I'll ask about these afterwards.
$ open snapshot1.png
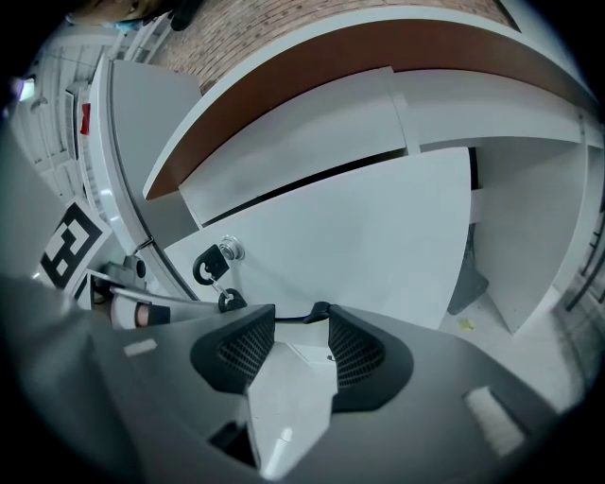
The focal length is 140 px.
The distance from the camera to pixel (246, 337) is 74mm.
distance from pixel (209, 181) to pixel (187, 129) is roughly 98mm
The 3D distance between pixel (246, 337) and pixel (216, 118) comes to 165mm.
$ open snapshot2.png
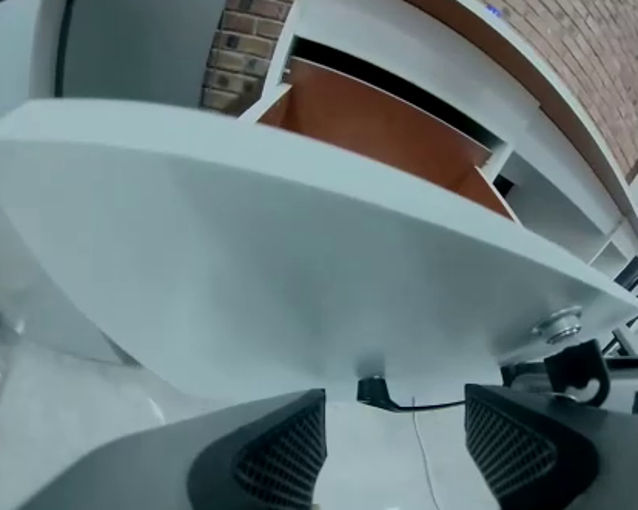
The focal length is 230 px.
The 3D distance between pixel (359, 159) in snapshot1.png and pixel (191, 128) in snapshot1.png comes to 150mm.
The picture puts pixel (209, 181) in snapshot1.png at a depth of 172mm.
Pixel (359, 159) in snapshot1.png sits 121mm from the camera.
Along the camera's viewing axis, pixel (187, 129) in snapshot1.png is 82mm out.
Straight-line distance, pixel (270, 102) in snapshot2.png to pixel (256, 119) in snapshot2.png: 48mm.
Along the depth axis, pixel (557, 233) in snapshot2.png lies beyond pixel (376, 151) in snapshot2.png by 193mm.
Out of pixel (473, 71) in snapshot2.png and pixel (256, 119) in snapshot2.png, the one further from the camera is pixel (473, 71) in snapshot2.png.
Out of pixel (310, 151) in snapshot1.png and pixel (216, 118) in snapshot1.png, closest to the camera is pixel (216, 118) in snapshot1.png.
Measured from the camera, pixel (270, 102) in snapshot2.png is 198mm away.
